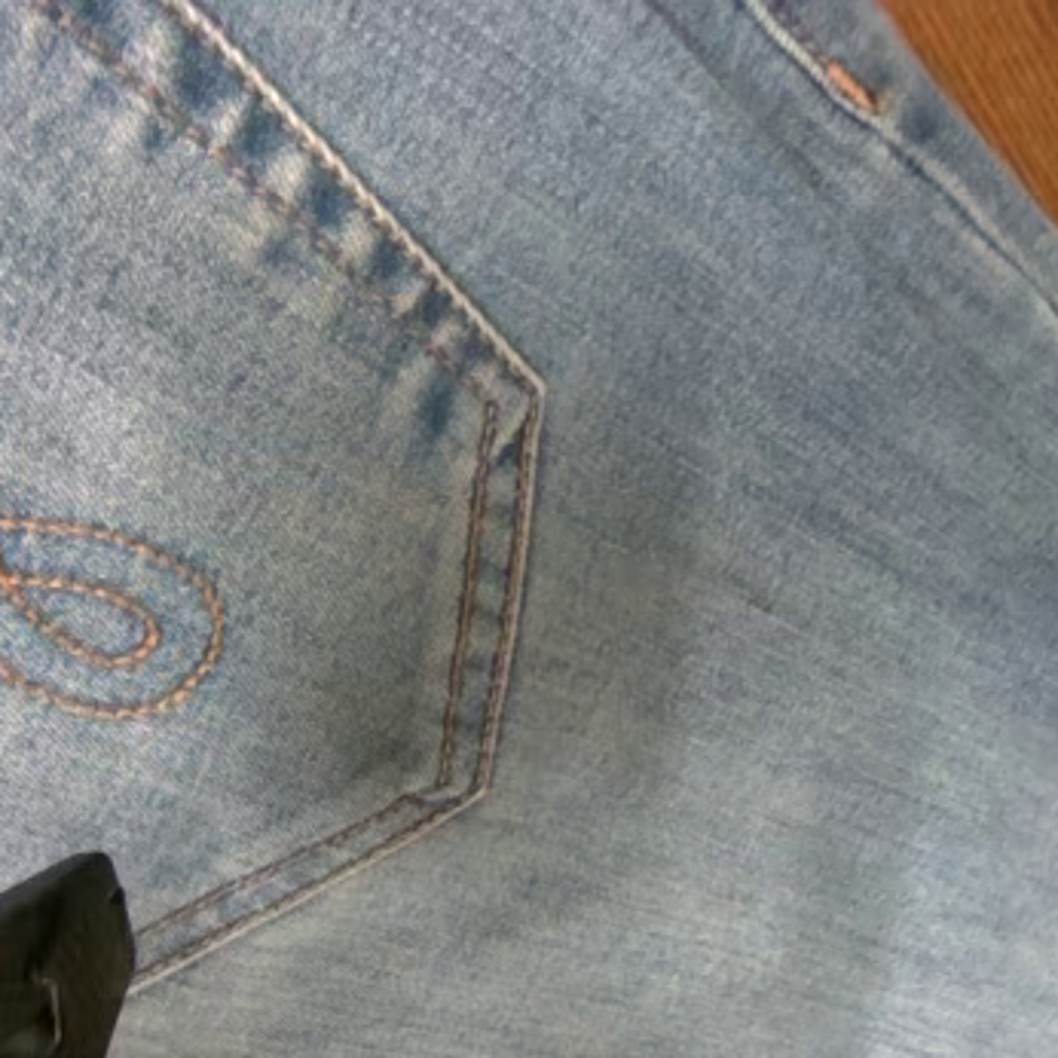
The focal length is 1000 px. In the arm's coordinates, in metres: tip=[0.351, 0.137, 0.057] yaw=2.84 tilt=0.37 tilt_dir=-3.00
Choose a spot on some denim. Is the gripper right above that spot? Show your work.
Denim: at (426, 484)
Going straight down, the gripper lands at: (465, 637)
Gap right in the image ≈ -0.005 m
Gap up in the image ≈ 0.026 m
Image right, in the arm's axes = (cos(yaw), sin(yaw)) = (cos(2.84), sin(2.84)) = (-0.955, 0.297)
Image up, in the arm's axes = (-sin(yaw), cos(yaw)) = (-0.297, -0.955)
Move = gap right × image right + gap up × image up = -0.005 × (-0.955, 0.297) + 0.026 × (-0.297, -0.955) = (-0.003, -0.026) m
Goal = tip + move = (0.351, 0.137) + (-0.003, -0.026) = (0.348, 0.111) m
Length of the move = √((-0.003)² + (-0.026)²) = 0.026 m
Lined up (within 0.02 m)? 0.026 ≥ 0.02, so no
